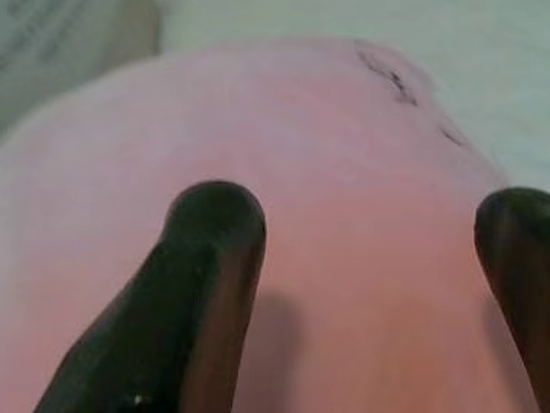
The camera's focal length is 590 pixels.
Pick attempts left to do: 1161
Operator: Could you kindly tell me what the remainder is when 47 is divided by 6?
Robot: The remainder is 5, since 6 times 7 is 42 and 47 minus 42 is 5.
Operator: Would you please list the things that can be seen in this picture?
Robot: There are two dark gripper fingers, a large rounded pink object with some dark marks, a pale surface, and part of a greyish object in the top left corner.
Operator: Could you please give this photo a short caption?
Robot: Gripper fingers over a rounded pink object
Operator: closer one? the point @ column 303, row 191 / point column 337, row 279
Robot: Point column 337, row 279 sits closer.
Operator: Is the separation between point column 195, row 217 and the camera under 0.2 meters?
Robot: yes
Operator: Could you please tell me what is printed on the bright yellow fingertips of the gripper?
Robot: The gripper's fingertips are actually dark, nearly black, and no print can be seen on them.
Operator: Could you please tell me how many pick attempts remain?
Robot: There are 1161 pick attempts left to do.
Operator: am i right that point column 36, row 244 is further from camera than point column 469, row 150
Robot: no
